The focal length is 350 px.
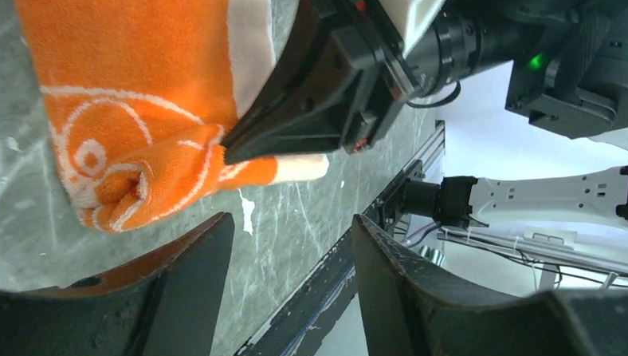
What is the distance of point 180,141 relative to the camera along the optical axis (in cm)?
20.1

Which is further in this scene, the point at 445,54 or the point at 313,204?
the point at 313,204

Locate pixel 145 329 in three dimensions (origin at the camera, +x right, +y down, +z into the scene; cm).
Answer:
(-3.4, 3.1, 6.8)

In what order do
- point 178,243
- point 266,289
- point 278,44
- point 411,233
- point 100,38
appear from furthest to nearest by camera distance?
point 411,233 > point 266,289 > point 278,44 > point 100,38 > point 178,243

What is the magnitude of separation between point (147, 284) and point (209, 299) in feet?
0.147

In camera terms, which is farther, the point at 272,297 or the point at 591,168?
the point at 591,168

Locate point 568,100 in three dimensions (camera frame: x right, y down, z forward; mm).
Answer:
(147, -45, 200)

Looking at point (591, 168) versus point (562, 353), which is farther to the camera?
point (591, 168)

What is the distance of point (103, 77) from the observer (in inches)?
7.19

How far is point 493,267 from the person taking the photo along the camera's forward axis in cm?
93.4

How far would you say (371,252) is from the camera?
0.104 meters

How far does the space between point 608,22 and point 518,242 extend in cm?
79.1

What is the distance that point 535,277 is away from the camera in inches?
31.48

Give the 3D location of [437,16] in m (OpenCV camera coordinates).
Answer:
(0.067, -0.088, 0.188)

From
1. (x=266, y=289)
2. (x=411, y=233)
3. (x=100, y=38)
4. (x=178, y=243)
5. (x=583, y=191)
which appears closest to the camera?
(x=178, y=243)

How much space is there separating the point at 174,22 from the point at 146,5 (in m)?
0.019

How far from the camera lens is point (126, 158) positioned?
19.1 centimetres

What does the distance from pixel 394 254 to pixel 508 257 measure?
0.915 m

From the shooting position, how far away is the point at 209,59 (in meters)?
0.236

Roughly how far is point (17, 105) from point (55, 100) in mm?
17

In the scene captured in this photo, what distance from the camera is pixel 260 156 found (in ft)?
0.766

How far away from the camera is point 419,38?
0.184m

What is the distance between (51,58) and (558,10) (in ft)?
0.842
